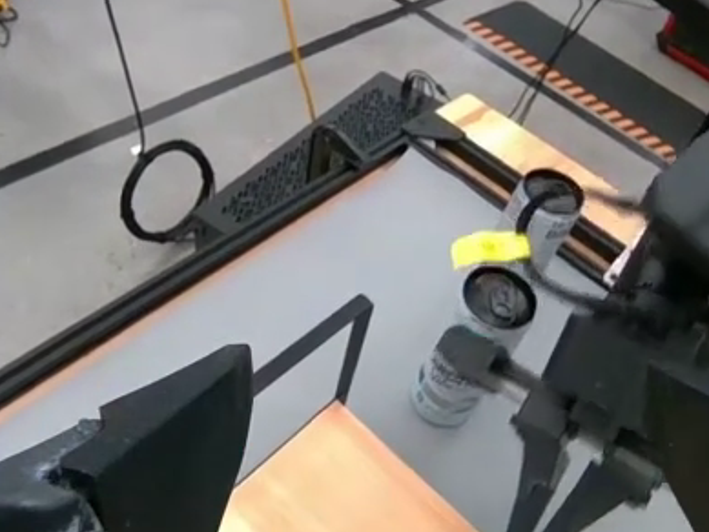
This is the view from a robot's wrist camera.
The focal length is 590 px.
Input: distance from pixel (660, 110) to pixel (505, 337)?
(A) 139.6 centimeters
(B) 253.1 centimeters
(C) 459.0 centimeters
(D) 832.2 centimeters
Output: (B)
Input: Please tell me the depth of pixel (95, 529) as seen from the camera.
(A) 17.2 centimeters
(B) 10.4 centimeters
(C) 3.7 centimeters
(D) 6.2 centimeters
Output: (D)
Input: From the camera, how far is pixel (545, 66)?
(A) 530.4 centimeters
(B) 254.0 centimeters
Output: (B)
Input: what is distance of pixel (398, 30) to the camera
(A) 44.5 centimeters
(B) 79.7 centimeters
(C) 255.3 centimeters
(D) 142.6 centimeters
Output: (C)
